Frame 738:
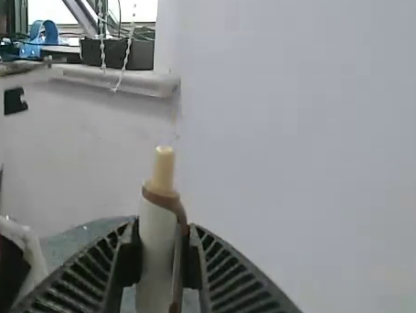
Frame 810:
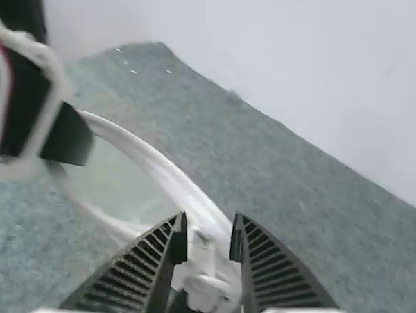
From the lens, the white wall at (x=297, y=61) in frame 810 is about 46.5 cm away.
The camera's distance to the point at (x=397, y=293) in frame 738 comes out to 43.8 cm.
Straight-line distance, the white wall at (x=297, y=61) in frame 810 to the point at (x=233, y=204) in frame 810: 23.7 cm.
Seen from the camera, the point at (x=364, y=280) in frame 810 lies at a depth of 33.8 cm.
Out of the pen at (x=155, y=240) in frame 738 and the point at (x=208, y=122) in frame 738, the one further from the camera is the point at (x=208, y=122) in frame 738.
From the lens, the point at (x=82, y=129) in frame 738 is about 84.2 cm away.
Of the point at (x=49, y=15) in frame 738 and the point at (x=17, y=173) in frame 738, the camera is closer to the point at (x=17, y=173) in frame 738.
